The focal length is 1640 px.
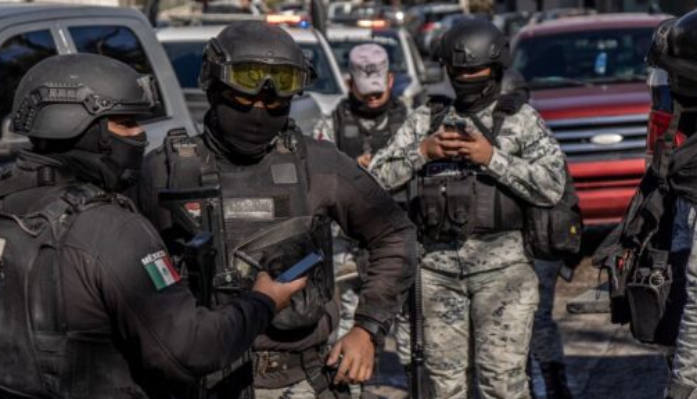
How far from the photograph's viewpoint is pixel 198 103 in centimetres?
1090

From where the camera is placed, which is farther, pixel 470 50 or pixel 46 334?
pixel 470 50

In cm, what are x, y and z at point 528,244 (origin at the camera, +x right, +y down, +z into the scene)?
(69, 17, 628)

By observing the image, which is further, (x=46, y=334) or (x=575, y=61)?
(x=575, y=61)

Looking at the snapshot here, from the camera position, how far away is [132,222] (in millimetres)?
3596

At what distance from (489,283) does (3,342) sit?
287 centimetres

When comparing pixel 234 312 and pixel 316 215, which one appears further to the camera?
pixel 316 215

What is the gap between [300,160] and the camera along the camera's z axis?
4601 millimetres

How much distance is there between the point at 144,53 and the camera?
8.20m

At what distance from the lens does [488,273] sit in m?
6.20

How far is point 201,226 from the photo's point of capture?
4330mm

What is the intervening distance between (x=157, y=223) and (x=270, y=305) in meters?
0.82

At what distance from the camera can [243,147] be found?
4.52m

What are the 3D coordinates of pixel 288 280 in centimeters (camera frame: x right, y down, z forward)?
(-14, 19, 393)

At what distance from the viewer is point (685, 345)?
4.08 meters

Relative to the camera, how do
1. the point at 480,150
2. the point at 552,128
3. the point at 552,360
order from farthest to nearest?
the point at 552,128, the point at 552,360, the point at 480,150

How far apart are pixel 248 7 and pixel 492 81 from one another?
11494 millimetres

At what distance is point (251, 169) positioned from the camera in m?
4.57

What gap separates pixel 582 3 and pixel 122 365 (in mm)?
53420

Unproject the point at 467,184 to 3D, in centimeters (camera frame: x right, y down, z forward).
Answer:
(45, -6, 621)

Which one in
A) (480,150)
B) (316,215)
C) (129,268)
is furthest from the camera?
(480,150)

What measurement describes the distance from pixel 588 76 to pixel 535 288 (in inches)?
281

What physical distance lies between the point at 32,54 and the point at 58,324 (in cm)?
394
